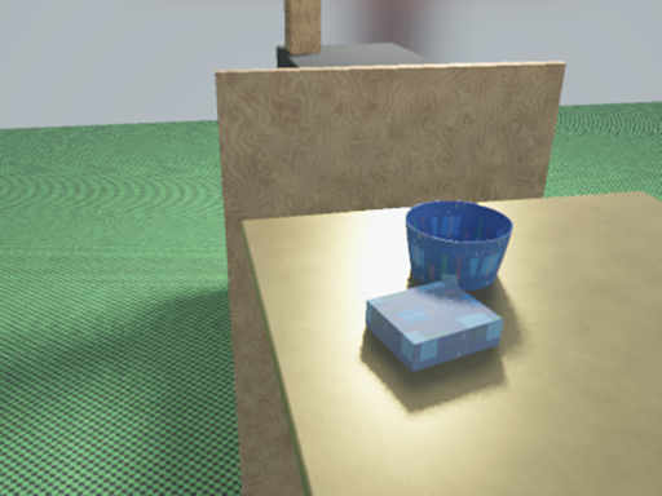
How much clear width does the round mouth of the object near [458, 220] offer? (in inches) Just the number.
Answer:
5
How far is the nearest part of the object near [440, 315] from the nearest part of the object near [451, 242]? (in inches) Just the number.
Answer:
1
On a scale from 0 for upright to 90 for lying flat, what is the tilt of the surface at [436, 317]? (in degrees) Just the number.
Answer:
90
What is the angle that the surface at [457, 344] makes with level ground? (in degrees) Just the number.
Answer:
90
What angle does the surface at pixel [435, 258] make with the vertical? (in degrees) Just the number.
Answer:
9
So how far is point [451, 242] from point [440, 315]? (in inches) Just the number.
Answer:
4
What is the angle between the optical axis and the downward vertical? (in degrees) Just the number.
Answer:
64
